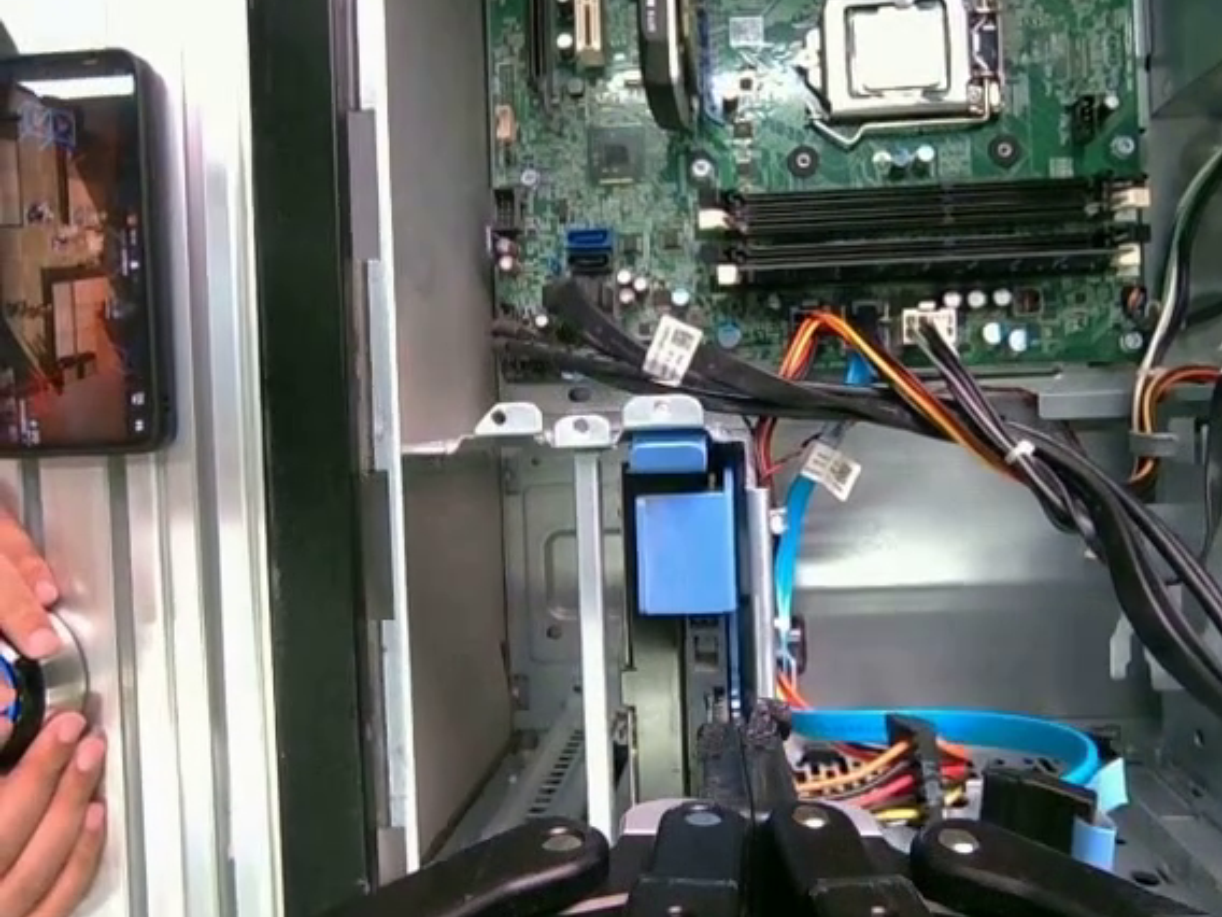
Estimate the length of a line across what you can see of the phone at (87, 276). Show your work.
Real size ≈ 16.4 cm
Opposite edges: (87, 52), (87, 450)
Apparent size = 450 − 52 = 398 px
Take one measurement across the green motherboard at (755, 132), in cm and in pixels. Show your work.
Real size ≈ 24.3 cm
Opposite edges: (493, 132), (1139, 132)
Apparent size = 1139 − 493 = 646 px
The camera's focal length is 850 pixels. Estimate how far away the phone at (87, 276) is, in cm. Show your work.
Depth = focal length × real size ÷ apparent size = 850 × 16.4 ÷ 398 = 35.0 cm
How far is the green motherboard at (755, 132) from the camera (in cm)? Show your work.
Depth = focal length × real size ÷ apparent size = 850 × 24.3 ÷ 646 = 32.0 cm
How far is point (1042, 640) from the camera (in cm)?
33.5
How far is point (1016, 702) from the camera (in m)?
0.336
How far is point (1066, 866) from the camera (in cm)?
10.1
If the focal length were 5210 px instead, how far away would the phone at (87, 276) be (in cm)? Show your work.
Depth = focal length × real size ÷ apparent size = 5210 × 16.4 ÷ 398 = 214.7 cm
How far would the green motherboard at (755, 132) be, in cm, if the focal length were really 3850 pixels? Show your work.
Depth = focal length × real size ÷ apparent size = 3850 × 24.3 ÷ 646 = 144.8 cm
